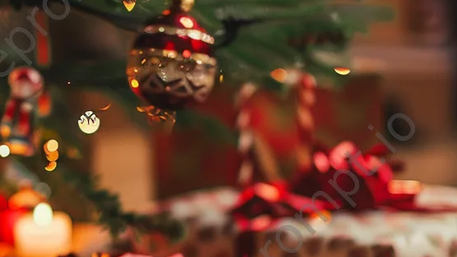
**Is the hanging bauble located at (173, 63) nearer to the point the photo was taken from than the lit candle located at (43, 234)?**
Yes.

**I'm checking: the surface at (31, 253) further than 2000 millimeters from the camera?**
No.

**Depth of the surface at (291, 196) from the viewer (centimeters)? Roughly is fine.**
130 centimeters.

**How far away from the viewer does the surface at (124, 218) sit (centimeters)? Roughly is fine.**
129 centimeters.

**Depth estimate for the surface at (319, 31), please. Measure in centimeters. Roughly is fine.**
126 centimeters.

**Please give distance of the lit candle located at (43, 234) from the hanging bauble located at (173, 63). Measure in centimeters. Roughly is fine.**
28 centimeters.

